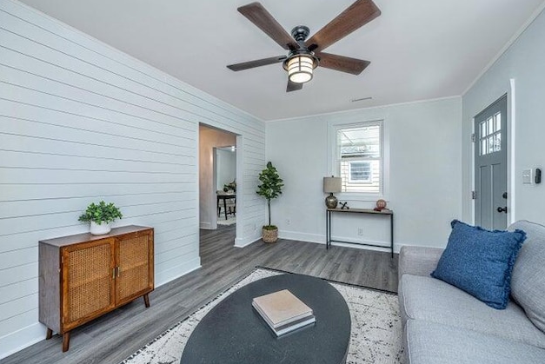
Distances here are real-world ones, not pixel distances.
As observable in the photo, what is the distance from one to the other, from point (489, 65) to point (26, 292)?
499 cm

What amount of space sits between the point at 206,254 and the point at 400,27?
396cm

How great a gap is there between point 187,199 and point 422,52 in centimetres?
325

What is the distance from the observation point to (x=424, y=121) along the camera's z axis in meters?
4.05

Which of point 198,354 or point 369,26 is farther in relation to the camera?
point 369,26

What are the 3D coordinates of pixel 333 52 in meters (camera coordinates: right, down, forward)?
(0.63, -1.34, 2.53)

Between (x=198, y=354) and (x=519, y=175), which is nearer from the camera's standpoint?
(x=198, y=354)

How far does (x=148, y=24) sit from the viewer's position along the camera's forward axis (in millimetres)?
2093

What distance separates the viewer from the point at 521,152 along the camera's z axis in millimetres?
2159

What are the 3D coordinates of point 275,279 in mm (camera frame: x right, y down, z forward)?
(21, 800, 2001)

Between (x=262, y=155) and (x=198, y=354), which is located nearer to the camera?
(x=198, y=354)

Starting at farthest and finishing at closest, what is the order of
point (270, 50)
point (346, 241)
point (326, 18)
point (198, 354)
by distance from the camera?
point (346, 241) → point (270, 50) → point (326, 18) → point (198, 354)

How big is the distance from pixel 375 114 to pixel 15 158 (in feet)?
15.3

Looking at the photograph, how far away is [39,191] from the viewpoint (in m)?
1.95

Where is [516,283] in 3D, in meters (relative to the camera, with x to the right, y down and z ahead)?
(1.45, 0.60, 1.45)

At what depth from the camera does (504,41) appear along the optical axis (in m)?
2.35

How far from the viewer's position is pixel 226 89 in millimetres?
3511

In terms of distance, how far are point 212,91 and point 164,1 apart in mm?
1756

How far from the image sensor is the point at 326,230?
15.3 ft

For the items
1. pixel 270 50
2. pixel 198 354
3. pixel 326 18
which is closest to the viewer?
pixel 198 354

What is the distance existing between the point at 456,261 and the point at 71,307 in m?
2.83

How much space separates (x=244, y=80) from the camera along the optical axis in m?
3.18

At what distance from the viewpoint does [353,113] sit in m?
4.54
